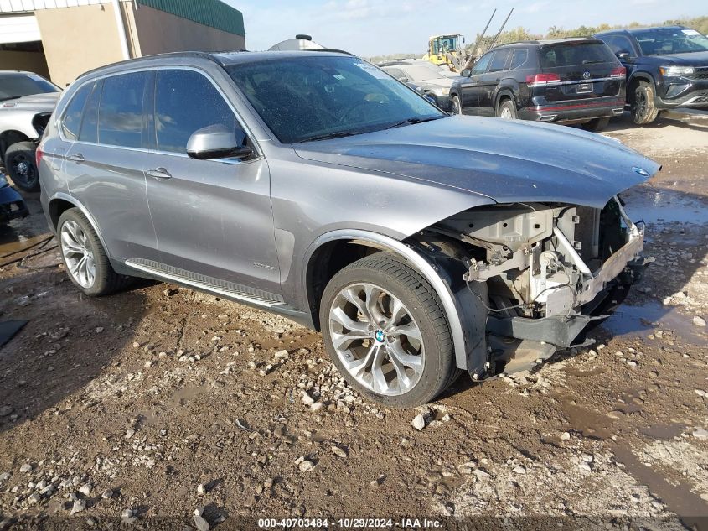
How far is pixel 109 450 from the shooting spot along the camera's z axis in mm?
3057

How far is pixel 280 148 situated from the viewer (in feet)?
10.8

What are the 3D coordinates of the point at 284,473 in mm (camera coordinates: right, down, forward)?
(-333, 995, 2766)

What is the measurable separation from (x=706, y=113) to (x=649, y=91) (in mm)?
2046

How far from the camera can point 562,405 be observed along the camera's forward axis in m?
3.08

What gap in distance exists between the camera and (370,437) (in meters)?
2.97

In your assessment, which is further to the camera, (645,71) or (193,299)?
(645,71)

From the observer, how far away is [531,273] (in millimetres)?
2873

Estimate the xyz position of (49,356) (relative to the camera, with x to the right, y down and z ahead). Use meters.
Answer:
(-2.22, 0.66, 4.22)

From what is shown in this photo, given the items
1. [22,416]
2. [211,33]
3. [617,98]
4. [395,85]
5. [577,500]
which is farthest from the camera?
[211,33]

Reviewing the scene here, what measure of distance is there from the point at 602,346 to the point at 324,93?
2.42m

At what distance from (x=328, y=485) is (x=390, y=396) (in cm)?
63

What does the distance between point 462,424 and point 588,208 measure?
136cm

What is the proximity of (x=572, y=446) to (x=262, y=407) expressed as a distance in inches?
65.6

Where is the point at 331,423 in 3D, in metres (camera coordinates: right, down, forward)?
(-0.12, 0.85, 3.12)

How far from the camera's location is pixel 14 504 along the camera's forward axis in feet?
8.91

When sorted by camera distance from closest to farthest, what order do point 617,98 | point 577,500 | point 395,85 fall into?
point 577,500
point 395,85
point 617,98

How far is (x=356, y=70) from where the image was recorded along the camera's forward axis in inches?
170

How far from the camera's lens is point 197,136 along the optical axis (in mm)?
3197

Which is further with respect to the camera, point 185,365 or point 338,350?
point 185,365

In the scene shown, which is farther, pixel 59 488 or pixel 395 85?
pixel 395 85

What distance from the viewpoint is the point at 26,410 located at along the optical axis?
3.53 meters

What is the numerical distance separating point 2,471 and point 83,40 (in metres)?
19.9
